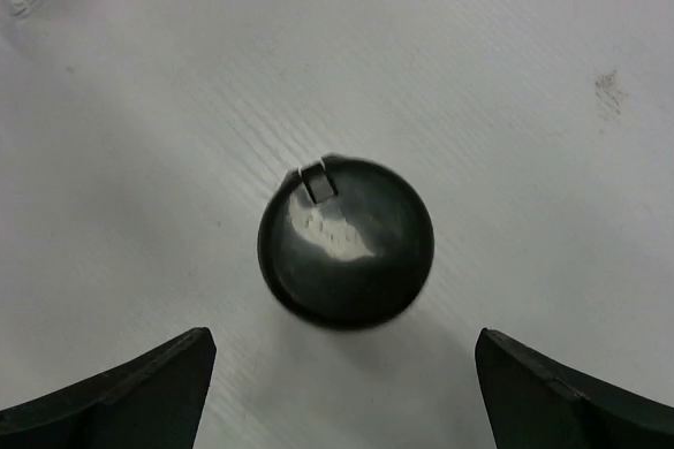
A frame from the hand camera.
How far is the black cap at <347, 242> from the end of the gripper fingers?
5.8 cm

